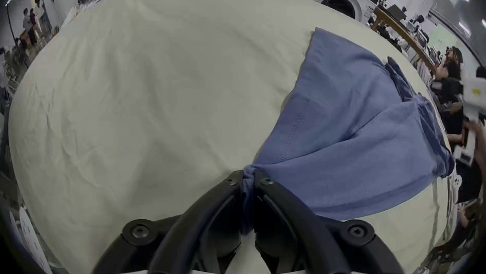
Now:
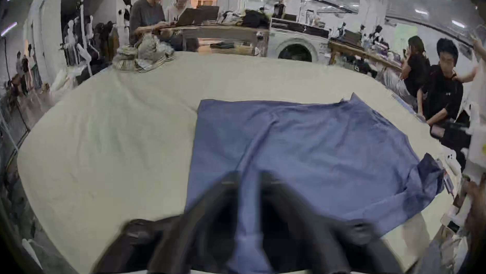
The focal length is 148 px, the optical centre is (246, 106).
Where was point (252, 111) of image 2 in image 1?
[320, 47]
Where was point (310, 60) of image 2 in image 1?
[353, 17]
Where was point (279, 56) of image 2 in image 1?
[320, 4]
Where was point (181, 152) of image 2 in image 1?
[222, 84]
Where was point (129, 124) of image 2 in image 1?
[137, 40]
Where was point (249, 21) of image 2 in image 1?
out of view
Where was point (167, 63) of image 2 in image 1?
out of view
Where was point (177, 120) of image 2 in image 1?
[214, 37]
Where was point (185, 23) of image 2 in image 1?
out of view
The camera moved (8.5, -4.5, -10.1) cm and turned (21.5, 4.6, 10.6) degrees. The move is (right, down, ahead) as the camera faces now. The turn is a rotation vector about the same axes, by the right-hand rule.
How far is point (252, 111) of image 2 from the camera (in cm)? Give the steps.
In image 1: (320, 47)
Lens distortion: too large to triangulate
Depth by eye ≈ 36.8 cm
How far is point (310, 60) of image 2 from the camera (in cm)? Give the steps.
In image 1: (353, 17)
Lens distortion: too large to triangulate
Depth by eye ≈ 133.7 cm
